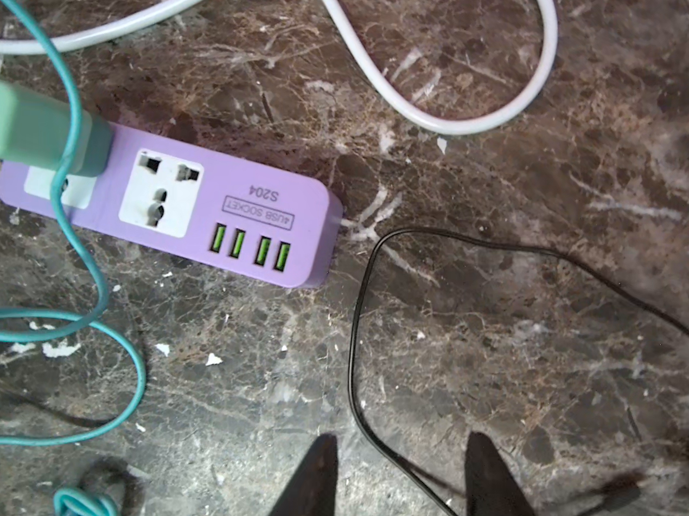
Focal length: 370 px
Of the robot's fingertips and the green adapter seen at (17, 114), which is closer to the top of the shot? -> The green adapter seen at (17, 114).
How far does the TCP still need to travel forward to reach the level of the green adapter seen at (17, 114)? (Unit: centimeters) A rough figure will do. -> 7 centimeters.
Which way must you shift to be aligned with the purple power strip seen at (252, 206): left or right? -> Left.
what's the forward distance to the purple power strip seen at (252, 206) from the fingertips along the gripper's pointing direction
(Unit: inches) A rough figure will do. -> 4 inches.
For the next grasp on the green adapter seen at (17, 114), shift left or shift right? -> Left.
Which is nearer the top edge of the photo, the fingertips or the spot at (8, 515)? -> The fingertips.
